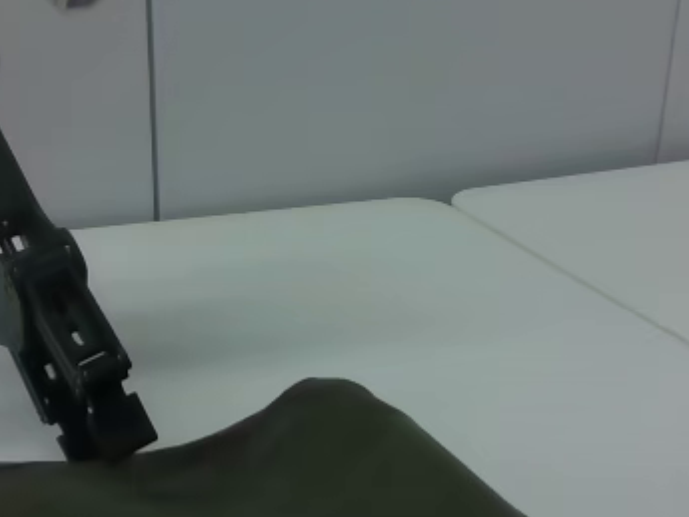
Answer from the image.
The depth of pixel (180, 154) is 31 inches.
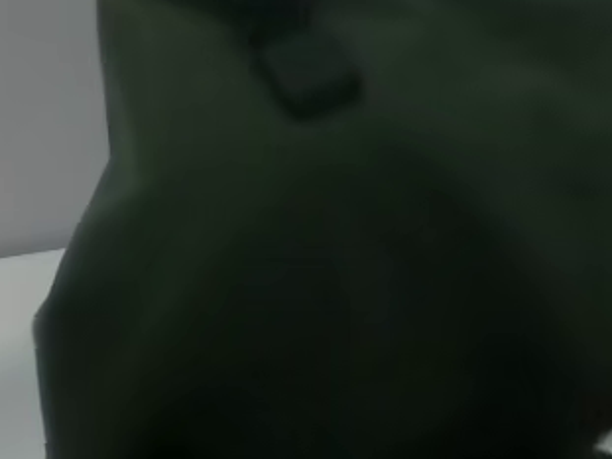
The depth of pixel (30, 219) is 30 inches.
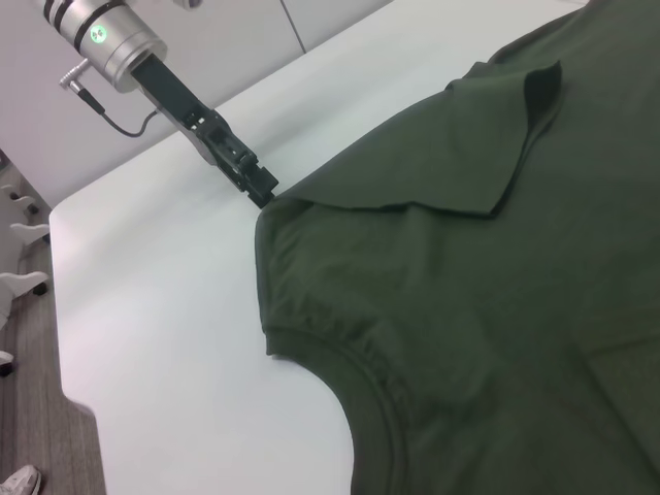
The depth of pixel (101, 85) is 32 inches.
